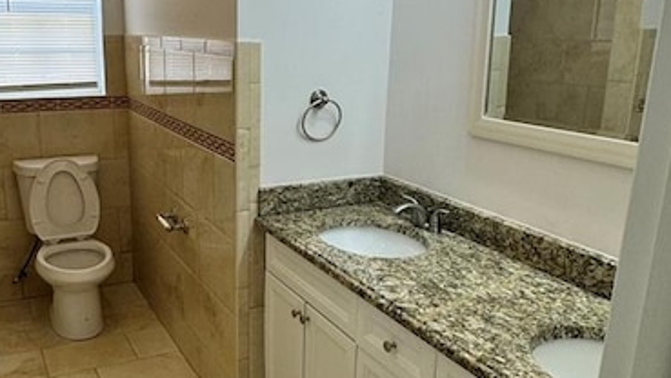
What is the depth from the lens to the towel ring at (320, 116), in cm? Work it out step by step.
Opposite edges: (320, 89), (320, 144)
Actual span across the view ~ 20.0 cm
Span in the image = 144 - 89 = 55 px
Focal length ~ 600 px
Distance from the camera = focal length * actual span / span in the image = 600 * 20.0 / 55 = 218.2 cm
